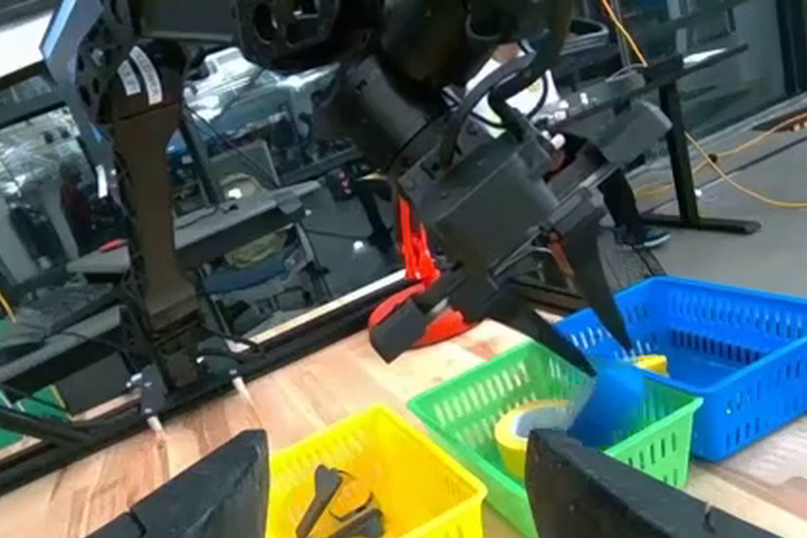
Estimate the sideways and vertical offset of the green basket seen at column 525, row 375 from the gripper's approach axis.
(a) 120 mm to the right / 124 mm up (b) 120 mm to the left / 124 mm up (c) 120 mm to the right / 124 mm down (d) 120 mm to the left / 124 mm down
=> (c)
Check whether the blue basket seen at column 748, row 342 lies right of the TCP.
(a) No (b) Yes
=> (b)
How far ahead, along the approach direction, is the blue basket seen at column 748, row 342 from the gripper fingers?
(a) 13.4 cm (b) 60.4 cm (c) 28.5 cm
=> (c)
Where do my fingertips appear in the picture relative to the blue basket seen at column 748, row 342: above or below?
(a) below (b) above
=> (a)
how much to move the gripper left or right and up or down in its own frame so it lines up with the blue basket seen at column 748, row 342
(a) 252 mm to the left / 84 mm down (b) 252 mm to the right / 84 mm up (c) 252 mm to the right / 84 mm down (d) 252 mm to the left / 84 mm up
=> (c)
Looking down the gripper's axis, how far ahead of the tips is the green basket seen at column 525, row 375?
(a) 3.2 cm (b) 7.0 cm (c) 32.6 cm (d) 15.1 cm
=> (c)
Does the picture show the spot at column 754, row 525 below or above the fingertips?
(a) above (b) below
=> (b)
